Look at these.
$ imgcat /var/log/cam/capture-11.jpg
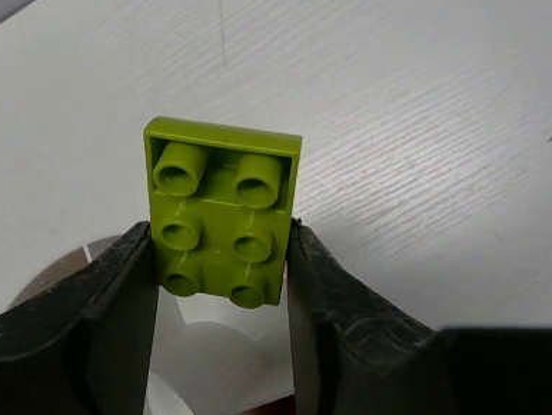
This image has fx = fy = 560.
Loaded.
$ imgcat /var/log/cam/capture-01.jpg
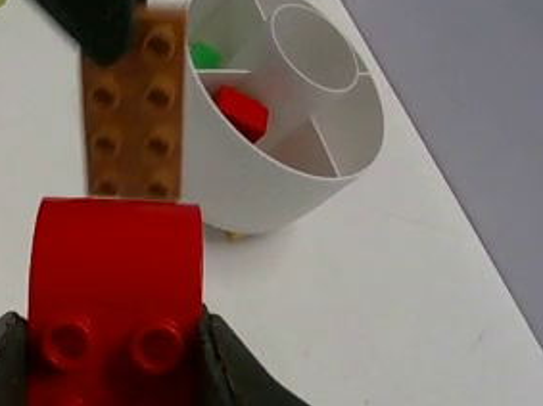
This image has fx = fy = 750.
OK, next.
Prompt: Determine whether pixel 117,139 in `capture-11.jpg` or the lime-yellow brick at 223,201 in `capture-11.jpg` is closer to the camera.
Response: lime-yellow brick at 223,201 in `capture-11.jpg`

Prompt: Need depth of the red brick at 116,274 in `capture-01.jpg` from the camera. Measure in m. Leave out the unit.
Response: 0.133

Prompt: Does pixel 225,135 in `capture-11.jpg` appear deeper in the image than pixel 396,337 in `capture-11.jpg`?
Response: yes

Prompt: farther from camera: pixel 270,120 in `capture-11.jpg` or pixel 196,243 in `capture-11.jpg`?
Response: pixel 270,120 in `capture-11.jpg`

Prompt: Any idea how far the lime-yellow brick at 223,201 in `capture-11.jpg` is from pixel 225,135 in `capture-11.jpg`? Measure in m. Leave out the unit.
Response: 0.016

